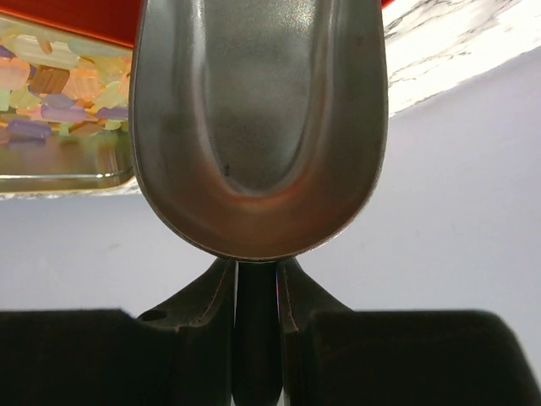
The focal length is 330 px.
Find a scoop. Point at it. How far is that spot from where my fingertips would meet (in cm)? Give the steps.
Where the fingertips would meet: pixel (259, 248), depth ≈ 14.9 cm
Scoop: pixel (258, 112), depth ≈ 11.3 cm
Ahead = object depth - fingertip depth = 11.3 - 14.9 = -3.6 cm
Right of the fingertips ≈ 0.1 cm
Down from the fingertips ≈ -5.1 cm
Distance = sqrt(ahead^2 + right^2 + down^2) = sqrt((-3.6)^2 + 0.1^2 + (-5.1)^2) = 6.2 cm
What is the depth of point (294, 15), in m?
0.104
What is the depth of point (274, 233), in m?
0.110
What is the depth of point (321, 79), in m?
0.112
